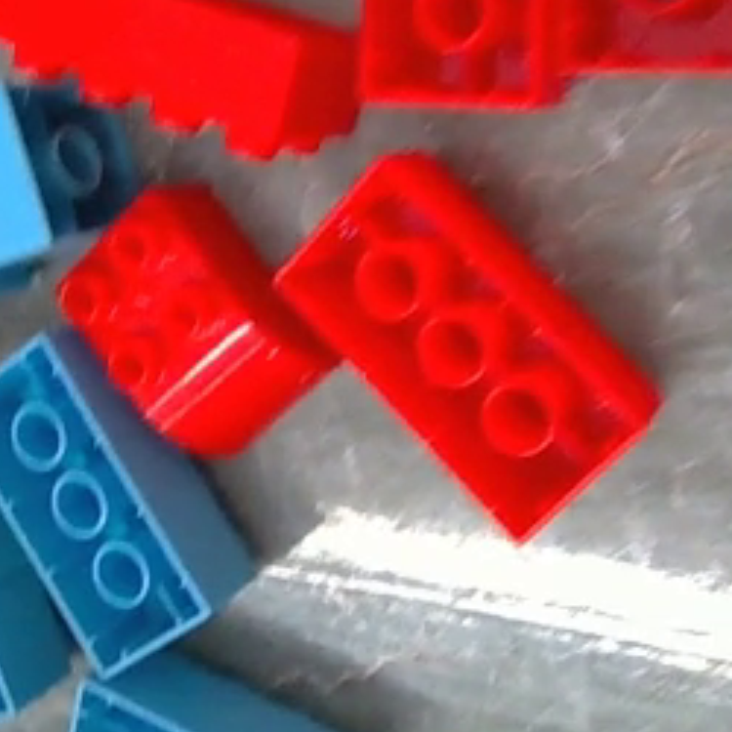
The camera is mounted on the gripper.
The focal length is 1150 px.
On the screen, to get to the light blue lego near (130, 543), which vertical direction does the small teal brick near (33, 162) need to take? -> down
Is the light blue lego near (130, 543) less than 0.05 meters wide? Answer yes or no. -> yes
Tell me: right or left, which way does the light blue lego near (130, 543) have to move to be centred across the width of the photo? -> right
